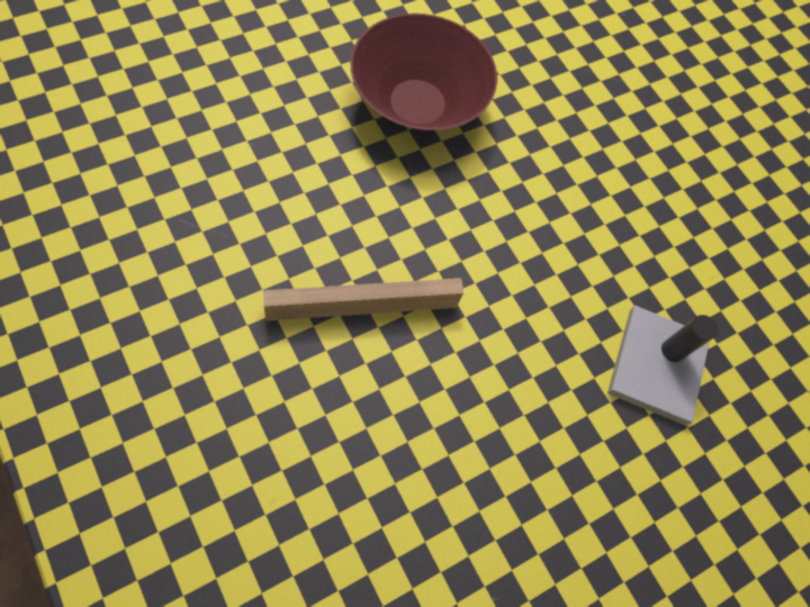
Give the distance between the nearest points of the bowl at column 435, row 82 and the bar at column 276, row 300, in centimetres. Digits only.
10.6
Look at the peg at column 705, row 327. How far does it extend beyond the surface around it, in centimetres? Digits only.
4.2
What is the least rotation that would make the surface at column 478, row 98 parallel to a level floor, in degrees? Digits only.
50
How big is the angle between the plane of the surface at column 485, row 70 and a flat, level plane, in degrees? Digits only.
51
